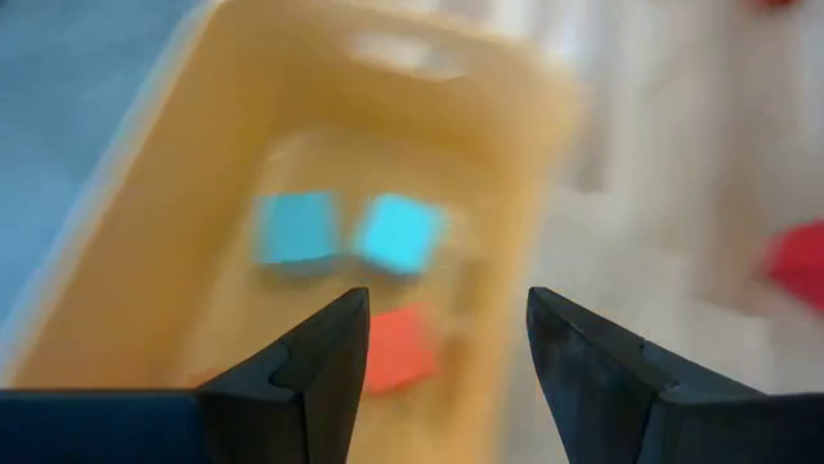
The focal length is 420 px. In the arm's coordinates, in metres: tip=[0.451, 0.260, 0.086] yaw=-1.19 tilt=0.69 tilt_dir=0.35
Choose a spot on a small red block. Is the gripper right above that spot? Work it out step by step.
Small red block: pixel (398, 348)
Where the gripper would land: (432, 341)
Gap right in the picture ~ -0.016 m
Gap up in the picture ~ -0.005 m
Picture right, in the arm's axes = (cos(yaw), sin(yaw)) = (cos(-1.19), sin(-1.19)) = (0.372, -0.928)
Picture up, in the arm's axes = (-sin(yaw), cos(yaw)) = (0.928, 0.372)
Move = gap right * picture right + gap up * picture up = -0.016 * (0.372, -0.928) + (-0.005) * (0.928, 0.372) = (-0.011, 0.013) m
Target = tip + move = (0.451, 0.260) + (-0.011, 0.013) = (0.440, 0.273) m
Length of the move = sqrt((-0.011)**2 + 0.013**2) = 0.017 m
Lined up (within 0.02 m)? 0.017 < 0.02, so yes
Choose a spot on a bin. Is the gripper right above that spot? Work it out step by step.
Bin: pixel (541, 155)
Where the gripper would land: (432, 341)
Gap right in the picture ~ 0.043 m
Gap up in the picture ~ 0.069 m
Picture right, in the arm's axes = (cos(yaw), sin(yaw)) = (cos(-1.19), sin(-1.19)) = (0.372, -0.928)
Picture up, in the arm's axes = (-sin(yaw), cos(yaw)) = (0.928, 0.372)
Move = gap right * picture right + gap up * picture up = 0.043 * (0.372, -0.928) + 0.069 * (0.928, 0.372) = (0.080, -0.014) m
Target = tip + move = (0.451, 0.260) + (0.080, -0.014) = (0.531, 0.246) m
Length of the move = sqrt(0.080**2 + (-0.014)**2) = 0.081 m
Lined up (within 0.02 m)? 0.081 >= 0.02, so no
